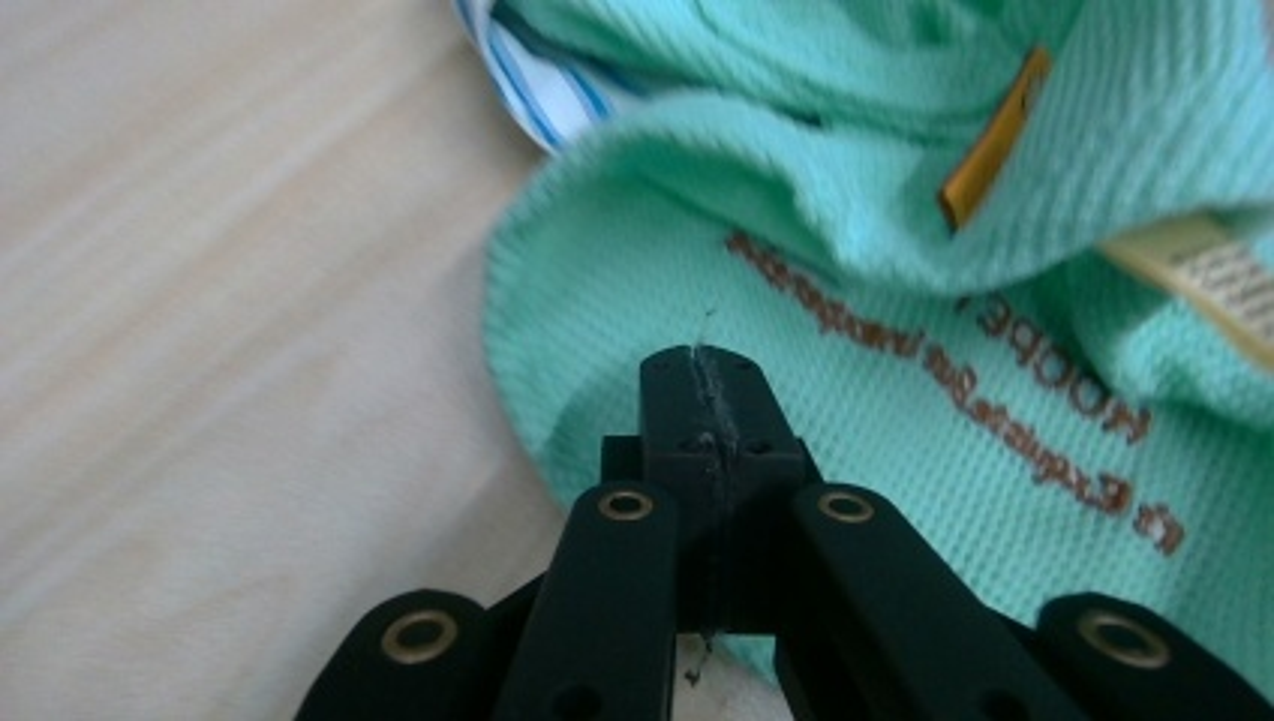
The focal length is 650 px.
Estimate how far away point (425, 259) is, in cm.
12.1
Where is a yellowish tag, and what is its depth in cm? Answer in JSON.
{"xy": [972, 178], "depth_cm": 11.9}
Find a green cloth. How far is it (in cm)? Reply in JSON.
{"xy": [1020, 392], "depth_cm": 10.1}
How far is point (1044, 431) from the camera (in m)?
0.10
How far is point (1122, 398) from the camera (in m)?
0.10
